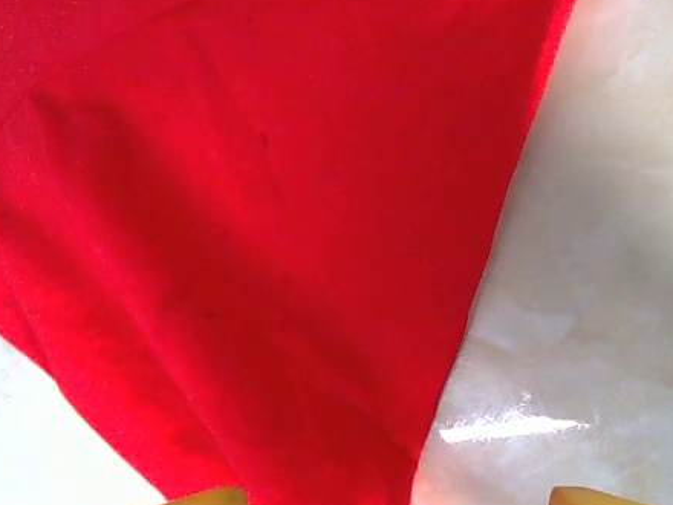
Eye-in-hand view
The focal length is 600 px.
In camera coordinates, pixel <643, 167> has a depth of 0.114 metres.
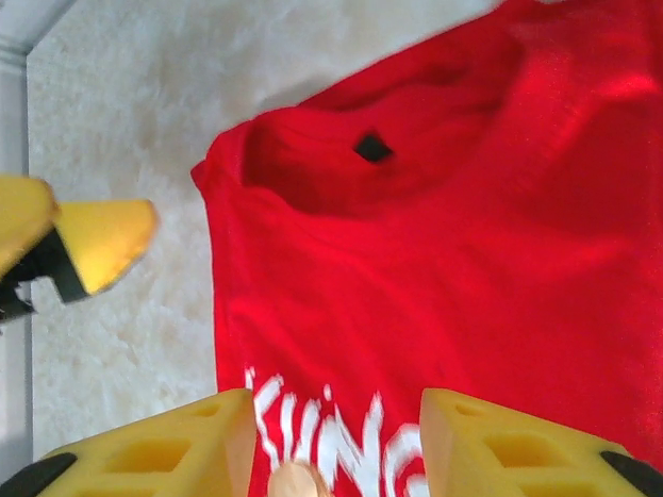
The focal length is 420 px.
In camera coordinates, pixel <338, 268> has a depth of 0.227 metres.
